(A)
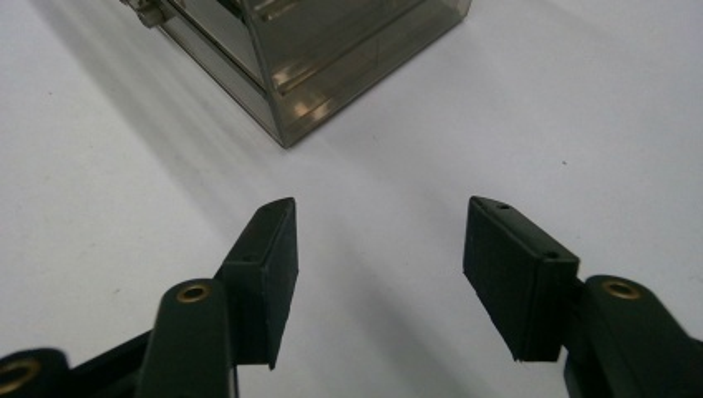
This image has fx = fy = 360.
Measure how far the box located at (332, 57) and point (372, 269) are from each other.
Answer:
8.9 cm
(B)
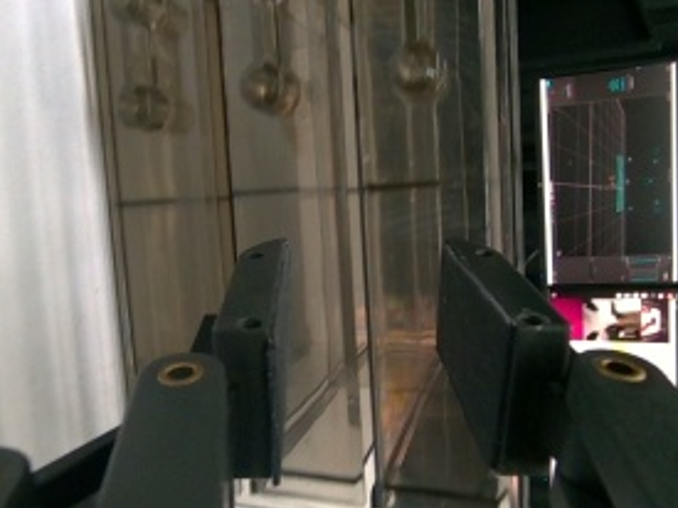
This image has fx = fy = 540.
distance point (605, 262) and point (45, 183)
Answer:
152.0 cm
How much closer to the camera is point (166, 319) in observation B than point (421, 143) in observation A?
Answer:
3.0 cm
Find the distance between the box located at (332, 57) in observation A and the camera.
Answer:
14.8 cm
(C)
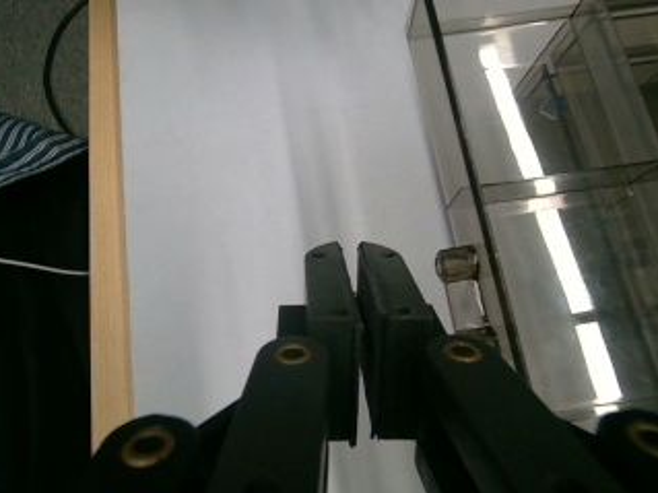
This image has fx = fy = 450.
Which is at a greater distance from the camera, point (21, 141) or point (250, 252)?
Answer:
Point (21, 141)
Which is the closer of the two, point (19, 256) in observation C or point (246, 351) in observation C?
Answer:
Point (246, 351) in observation C
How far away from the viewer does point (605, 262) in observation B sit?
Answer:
143.5 cm
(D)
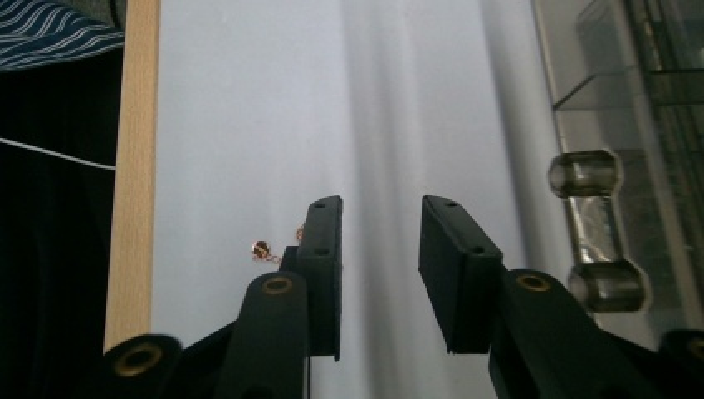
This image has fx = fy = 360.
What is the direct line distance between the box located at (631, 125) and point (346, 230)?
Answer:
13.7 cm
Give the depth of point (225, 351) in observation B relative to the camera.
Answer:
7.1 cm
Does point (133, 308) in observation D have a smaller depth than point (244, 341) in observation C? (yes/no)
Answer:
Yes
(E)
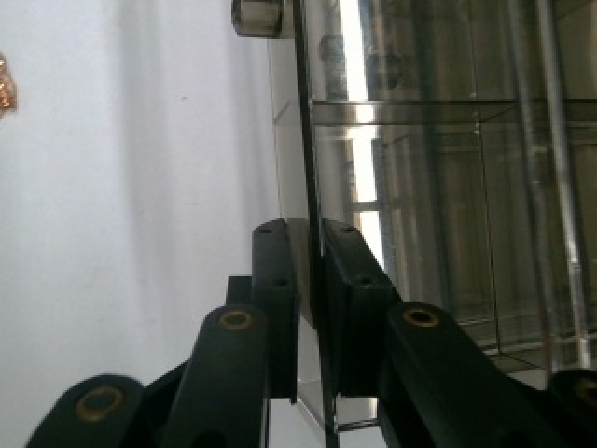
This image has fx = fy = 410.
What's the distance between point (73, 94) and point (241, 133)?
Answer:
7.2 cm
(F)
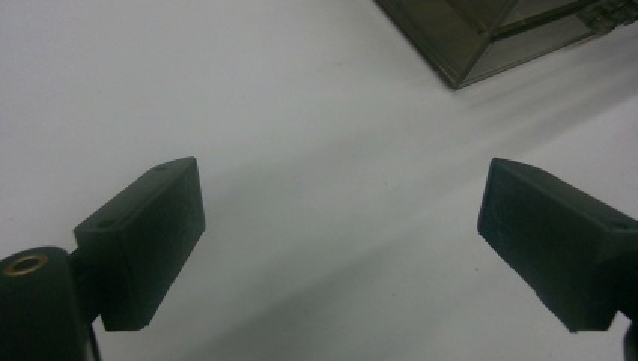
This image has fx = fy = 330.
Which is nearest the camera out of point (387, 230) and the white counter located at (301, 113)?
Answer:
Point (387, 230)
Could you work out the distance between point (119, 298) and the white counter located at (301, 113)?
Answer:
11.9 cm
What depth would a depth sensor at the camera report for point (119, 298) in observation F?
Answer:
6.4 cm
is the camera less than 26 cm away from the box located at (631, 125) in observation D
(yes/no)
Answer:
Yes
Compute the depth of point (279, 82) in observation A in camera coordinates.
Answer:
13.6 cm
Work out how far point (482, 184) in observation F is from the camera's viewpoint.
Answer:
15.8 cm
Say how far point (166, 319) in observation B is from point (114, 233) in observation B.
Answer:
2.7 cm
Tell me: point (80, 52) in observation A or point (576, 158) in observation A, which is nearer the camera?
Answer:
Point (576, 158) in observation A
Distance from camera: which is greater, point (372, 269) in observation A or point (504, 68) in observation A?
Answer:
Point (504, 68) in observation A
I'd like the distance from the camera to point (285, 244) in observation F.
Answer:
13.3 cm
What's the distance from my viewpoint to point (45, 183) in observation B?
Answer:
12.4 cm
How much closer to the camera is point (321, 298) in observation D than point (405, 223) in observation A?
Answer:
8.2 cm
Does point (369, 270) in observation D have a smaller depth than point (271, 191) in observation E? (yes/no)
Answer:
Yes
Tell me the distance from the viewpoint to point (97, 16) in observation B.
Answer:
13.6 cm
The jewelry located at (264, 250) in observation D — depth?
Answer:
15.1 cm
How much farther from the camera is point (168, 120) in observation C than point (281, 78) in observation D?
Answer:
6.7 cm
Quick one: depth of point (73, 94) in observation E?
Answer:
16.2 cm
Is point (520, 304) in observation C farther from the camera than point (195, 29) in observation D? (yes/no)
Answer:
Yes
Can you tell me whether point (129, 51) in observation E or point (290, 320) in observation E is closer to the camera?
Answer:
Point (290, 320) in observation E
